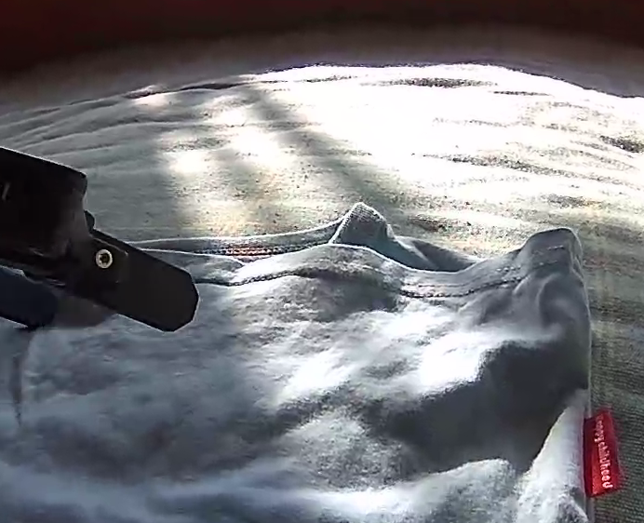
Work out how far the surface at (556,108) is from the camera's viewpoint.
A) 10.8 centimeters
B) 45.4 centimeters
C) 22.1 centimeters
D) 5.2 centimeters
B
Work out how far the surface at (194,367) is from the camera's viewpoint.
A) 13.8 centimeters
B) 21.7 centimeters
B
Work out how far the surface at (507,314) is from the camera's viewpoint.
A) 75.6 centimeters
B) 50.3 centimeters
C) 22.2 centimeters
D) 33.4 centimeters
C
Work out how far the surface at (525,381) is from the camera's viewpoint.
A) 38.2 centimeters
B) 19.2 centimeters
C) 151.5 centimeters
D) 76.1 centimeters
B
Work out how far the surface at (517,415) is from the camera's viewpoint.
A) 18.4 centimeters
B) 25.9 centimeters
A
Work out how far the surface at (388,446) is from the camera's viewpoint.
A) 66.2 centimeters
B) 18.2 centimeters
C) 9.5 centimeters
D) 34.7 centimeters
B
